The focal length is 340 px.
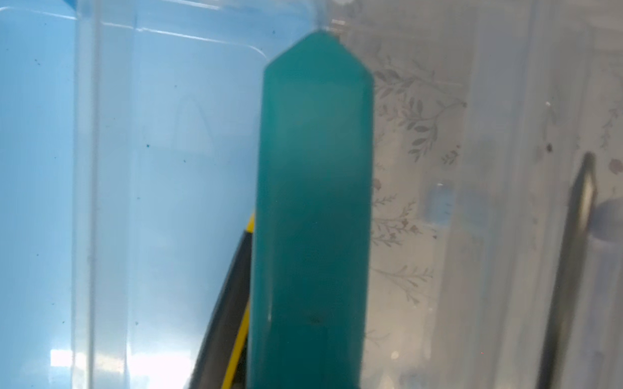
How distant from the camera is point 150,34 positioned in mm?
166

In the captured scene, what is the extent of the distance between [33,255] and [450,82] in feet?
0.77

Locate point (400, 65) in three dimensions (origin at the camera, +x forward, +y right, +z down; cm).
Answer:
(19.1, 4.8, -6.5)

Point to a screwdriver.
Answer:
[568,289]

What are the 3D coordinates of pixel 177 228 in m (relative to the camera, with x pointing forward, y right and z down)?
(0.174, -0.070, 0.017)

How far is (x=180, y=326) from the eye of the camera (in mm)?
177

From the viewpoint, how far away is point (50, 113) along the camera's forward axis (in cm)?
16.0

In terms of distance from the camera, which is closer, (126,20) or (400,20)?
(126,20)

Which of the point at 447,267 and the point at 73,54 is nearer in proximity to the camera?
the point at 73,54

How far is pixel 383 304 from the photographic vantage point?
0.653 ft

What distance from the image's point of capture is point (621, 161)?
217 millimetres

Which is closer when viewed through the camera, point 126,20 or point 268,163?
point 268,163

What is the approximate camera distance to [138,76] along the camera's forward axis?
0.546 ft

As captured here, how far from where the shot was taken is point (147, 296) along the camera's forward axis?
0.569ft

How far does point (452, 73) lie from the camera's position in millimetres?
196

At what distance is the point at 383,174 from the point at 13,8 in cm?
19.3

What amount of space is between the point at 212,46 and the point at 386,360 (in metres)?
0.19
